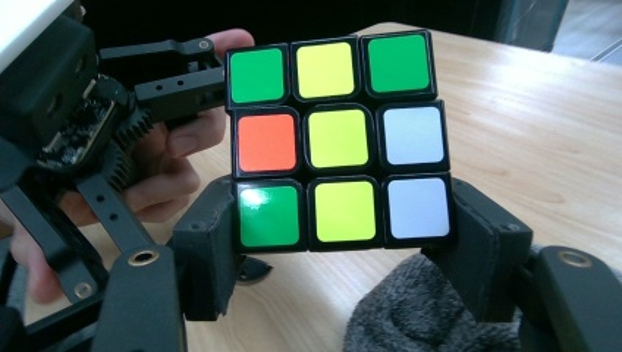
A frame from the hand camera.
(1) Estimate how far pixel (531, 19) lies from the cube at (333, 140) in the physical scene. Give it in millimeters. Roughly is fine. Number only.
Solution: 1848
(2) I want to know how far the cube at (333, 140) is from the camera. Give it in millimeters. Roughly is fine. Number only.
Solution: 85
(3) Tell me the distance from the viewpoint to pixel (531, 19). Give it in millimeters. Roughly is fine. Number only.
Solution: 1452
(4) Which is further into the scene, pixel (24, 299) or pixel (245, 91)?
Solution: pixel (24, 299)
